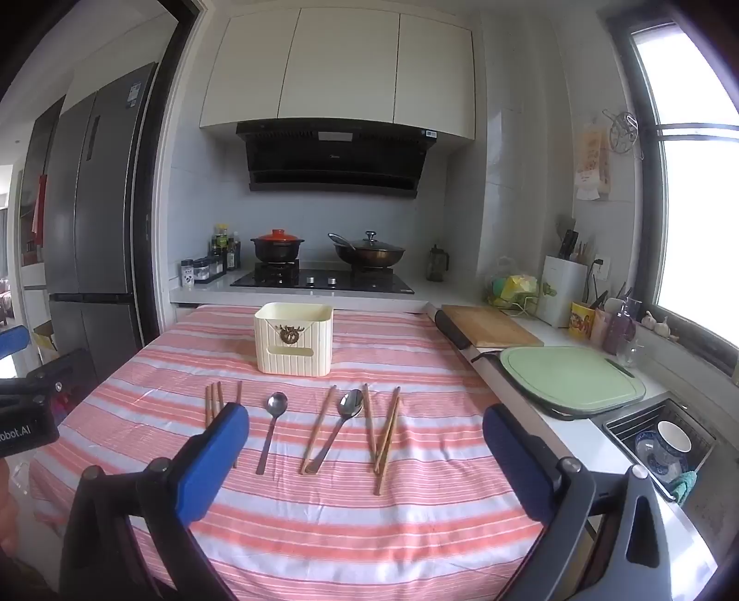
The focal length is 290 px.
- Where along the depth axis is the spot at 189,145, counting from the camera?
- 34.6 inches
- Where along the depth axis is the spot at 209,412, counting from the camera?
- 16.9 inches
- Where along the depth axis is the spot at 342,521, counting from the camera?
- 10.7 inches
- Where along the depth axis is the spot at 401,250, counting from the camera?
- 48.3 inches
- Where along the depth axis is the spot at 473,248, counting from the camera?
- 45.4 inches
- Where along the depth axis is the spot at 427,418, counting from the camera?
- 19.0 inches
